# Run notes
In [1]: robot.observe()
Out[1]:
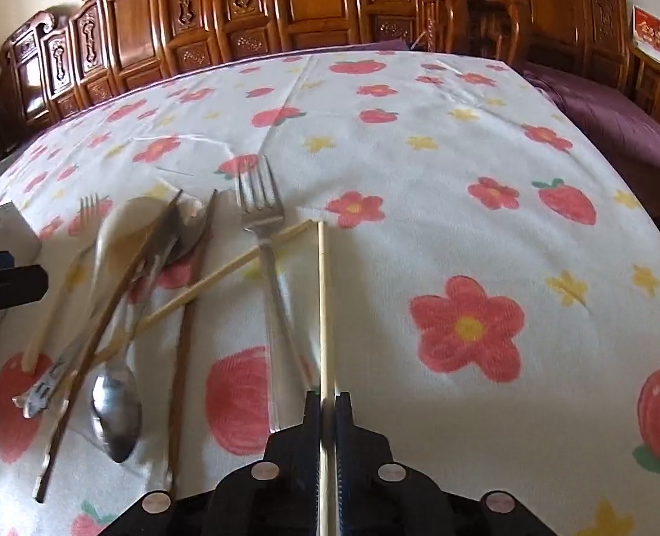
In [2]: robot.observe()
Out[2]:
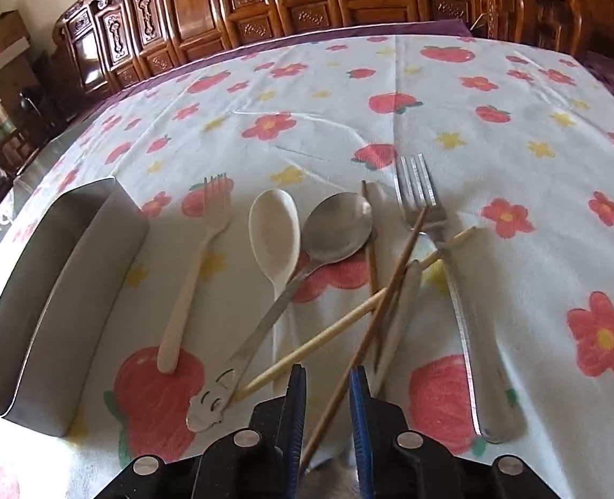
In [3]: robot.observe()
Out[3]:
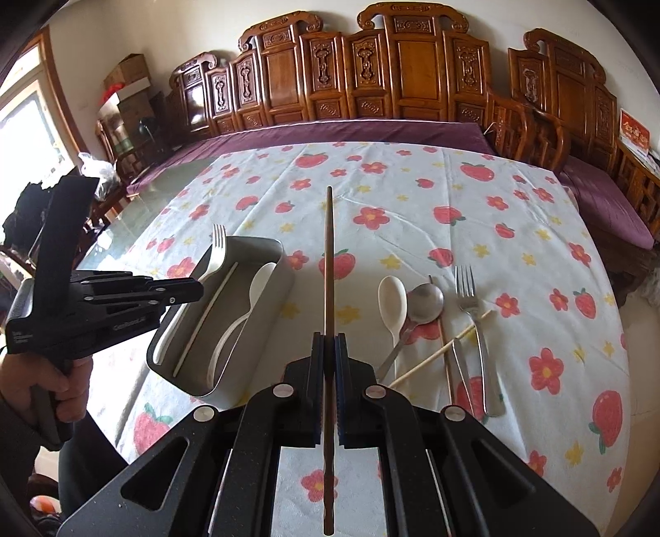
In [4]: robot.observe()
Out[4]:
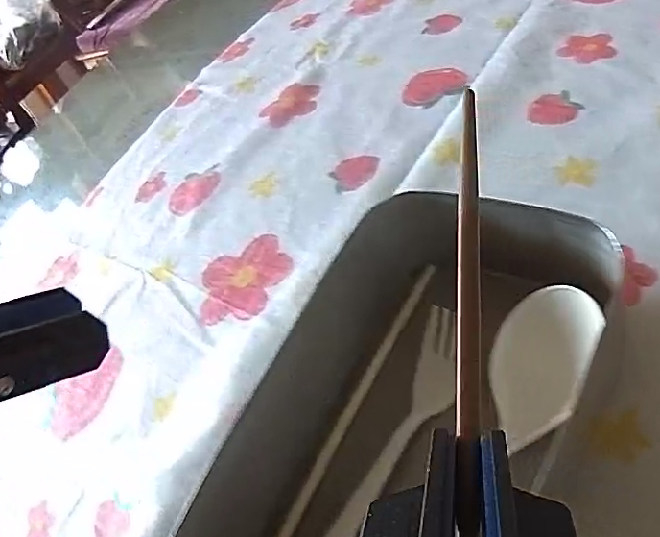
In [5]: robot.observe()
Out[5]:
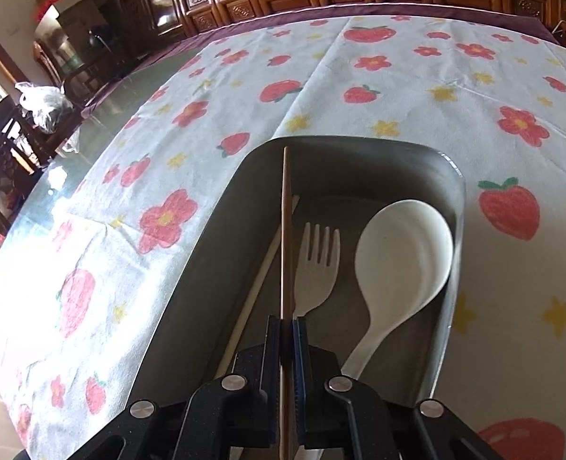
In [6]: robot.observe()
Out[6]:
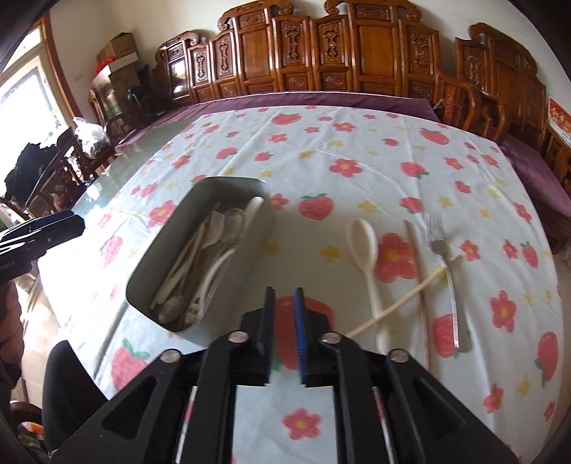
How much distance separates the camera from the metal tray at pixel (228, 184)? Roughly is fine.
Somewhere near 31 centimetres.
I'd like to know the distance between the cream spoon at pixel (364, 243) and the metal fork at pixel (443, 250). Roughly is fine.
Around 11 centimetres.
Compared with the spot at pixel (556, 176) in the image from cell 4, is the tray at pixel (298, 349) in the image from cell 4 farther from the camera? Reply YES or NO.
NO.
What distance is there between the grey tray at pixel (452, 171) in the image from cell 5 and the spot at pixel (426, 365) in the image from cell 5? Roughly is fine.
Somewhere around 10 centimetres.
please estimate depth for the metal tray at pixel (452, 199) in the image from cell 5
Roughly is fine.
I'd say 13 centimetres.
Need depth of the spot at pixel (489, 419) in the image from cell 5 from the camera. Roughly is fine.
Its depth is about 10 centimetres.
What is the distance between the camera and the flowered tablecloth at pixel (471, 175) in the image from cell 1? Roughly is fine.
Depth: 23 centimetres.
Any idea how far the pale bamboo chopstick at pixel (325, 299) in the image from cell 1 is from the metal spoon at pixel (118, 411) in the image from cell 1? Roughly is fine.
Best guess: 11 centimetres.
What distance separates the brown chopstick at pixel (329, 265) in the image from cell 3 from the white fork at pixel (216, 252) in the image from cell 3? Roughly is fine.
It comes to 21 centimetres.
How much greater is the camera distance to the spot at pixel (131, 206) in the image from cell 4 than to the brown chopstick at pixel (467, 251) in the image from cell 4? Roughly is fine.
Approximately 34 centimetres.
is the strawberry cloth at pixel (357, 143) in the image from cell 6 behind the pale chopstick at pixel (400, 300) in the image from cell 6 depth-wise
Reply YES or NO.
YES.
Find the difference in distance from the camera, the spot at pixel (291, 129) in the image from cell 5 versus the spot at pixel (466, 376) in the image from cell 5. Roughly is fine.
15 centimetres behind.
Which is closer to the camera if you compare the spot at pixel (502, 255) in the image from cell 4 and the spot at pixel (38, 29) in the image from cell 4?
I'd say the spot at pixel (502, 255) in the image from cell 4.
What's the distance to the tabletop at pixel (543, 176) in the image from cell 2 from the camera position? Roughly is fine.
Around 20 centimetres.
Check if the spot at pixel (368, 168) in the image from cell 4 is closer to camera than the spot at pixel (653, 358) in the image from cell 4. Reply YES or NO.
NO.
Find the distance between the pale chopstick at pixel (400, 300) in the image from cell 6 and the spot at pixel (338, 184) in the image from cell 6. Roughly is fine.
approx 20 centimetres
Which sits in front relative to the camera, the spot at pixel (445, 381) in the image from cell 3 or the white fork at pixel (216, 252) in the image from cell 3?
Pretty sure it's the spot at pixel (445, 381) in the image from cell 3.
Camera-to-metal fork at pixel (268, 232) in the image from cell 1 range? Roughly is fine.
Approximately 20 centimetres.
